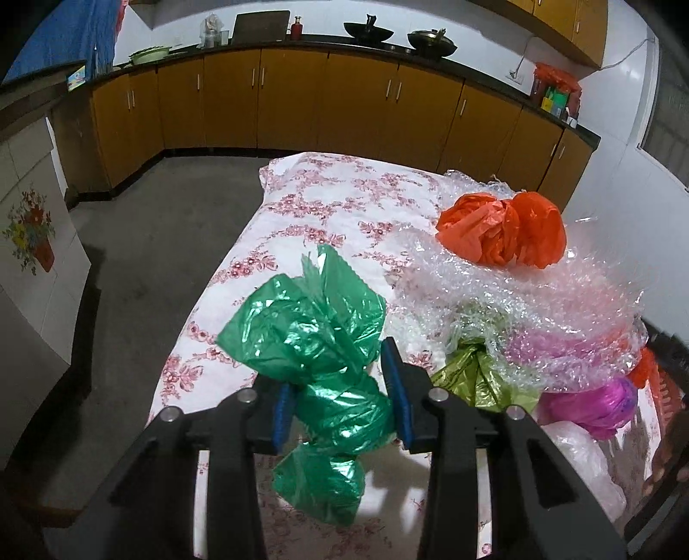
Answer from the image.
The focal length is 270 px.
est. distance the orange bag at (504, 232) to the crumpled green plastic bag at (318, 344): 16cm
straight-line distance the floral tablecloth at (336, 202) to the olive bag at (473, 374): 22cm
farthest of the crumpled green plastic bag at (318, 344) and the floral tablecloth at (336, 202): the floral tablecloth
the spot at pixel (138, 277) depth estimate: 78cm
